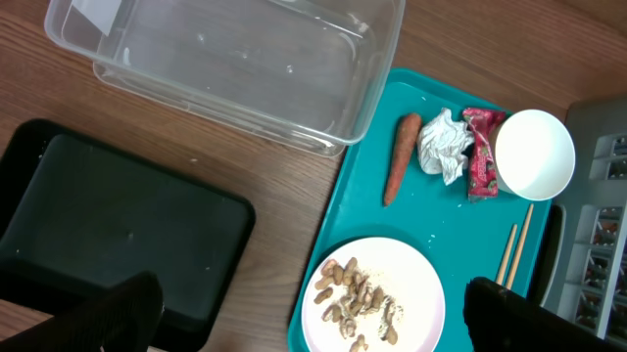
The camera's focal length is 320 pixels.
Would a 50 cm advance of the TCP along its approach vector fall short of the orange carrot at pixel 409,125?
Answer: no
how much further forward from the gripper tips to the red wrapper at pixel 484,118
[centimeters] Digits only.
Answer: 34.8
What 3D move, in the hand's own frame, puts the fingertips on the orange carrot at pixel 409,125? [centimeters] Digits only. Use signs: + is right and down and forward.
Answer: (12.3, 4.9, 32.7)
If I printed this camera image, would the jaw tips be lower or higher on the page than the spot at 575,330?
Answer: higher
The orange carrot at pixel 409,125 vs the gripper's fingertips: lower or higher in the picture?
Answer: higher
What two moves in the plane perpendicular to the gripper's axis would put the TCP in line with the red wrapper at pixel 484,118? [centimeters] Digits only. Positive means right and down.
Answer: (22.9, 4.5)
